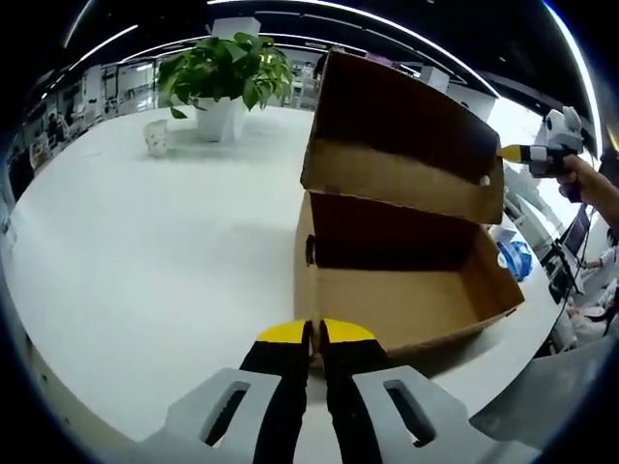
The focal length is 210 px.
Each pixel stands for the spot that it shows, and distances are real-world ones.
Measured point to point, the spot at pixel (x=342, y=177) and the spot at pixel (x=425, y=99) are 14 centimeters apart.
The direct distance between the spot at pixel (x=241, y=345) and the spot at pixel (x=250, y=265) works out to 10 centimeters.
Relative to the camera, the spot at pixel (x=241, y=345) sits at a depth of 16 centimeters.
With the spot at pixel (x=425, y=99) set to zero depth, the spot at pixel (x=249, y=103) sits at 17 centimeters.
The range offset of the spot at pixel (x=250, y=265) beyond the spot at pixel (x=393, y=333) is 5 centimeters.
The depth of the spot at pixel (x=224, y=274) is 21 centimeters.
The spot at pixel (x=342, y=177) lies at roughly 22 centimeters from the camera.
